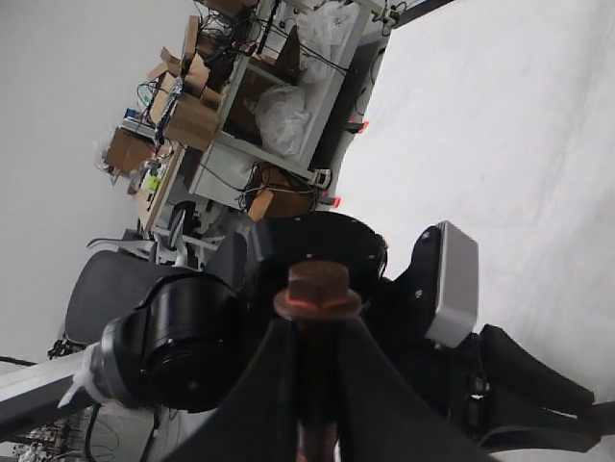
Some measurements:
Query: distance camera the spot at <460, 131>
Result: 53cm
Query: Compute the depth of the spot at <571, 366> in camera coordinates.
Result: 33cm
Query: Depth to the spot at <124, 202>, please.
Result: 398cm
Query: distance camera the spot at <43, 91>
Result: 365cm
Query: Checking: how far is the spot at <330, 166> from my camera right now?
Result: 268cm
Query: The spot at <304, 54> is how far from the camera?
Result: 274cm
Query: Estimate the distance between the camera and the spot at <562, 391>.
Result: 23cm
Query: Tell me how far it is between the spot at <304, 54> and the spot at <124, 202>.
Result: 214cm
